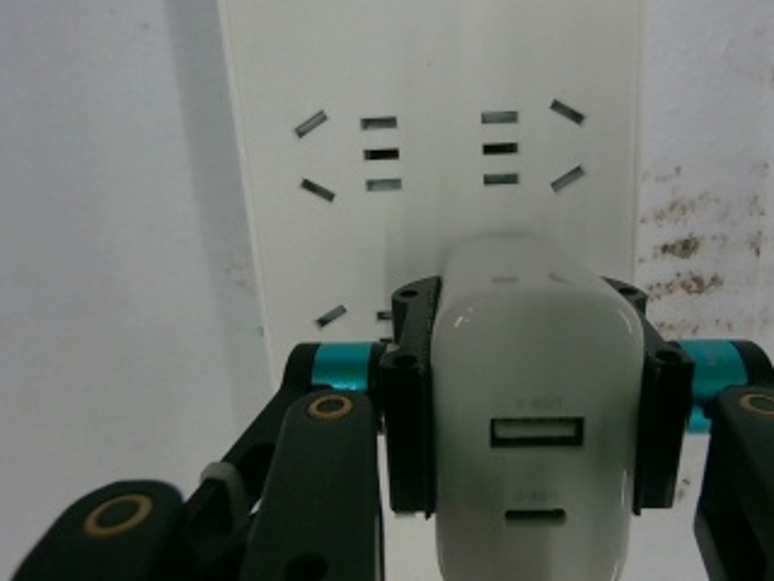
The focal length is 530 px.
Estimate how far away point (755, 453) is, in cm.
6.1
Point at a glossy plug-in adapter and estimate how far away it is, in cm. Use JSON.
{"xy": [535, 337], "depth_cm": 7.2}
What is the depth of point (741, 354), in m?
0.085
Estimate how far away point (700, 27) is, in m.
0.132
